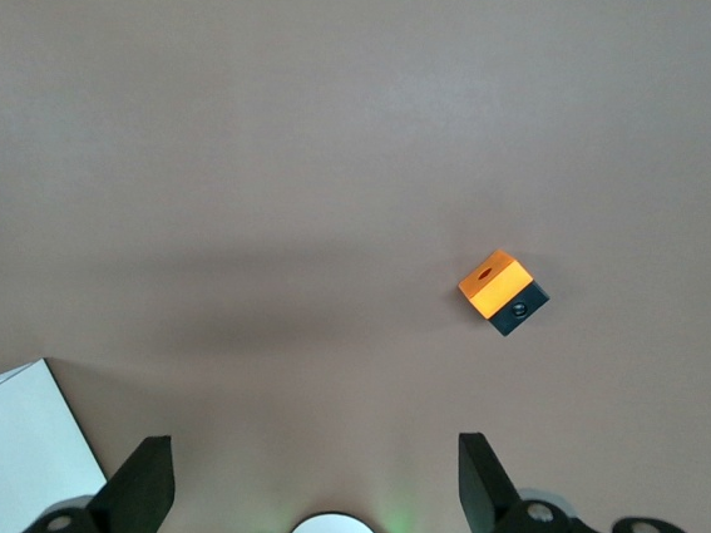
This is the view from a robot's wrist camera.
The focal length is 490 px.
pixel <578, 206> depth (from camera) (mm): 620
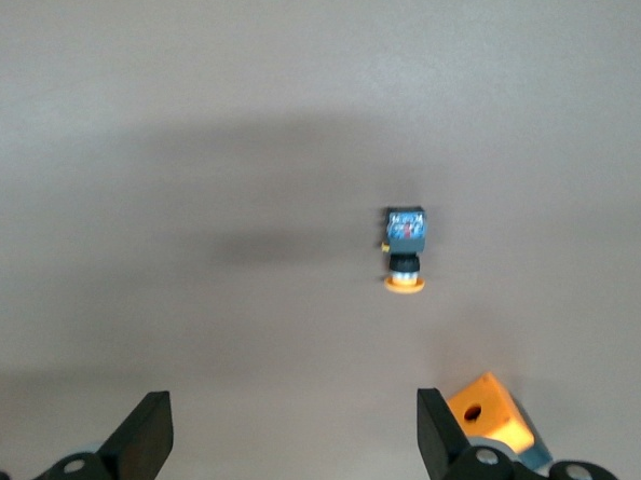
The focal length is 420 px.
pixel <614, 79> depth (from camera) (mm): 356
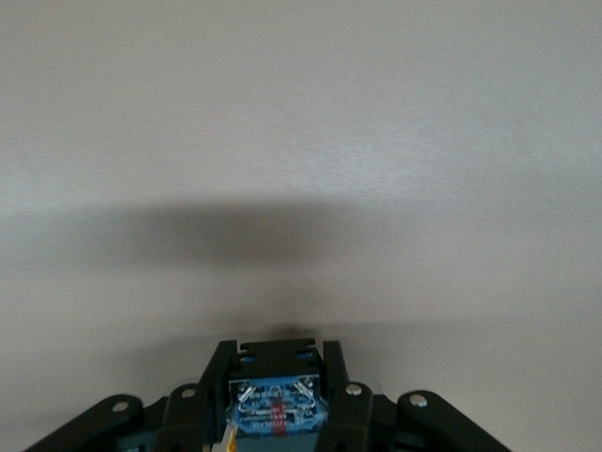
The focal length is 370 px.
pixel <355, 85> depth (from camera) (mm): 162
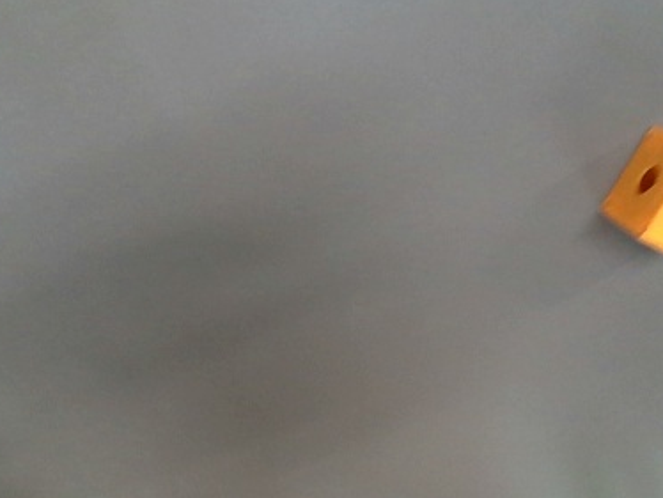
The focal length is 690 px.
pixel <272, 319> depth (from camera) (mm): 559
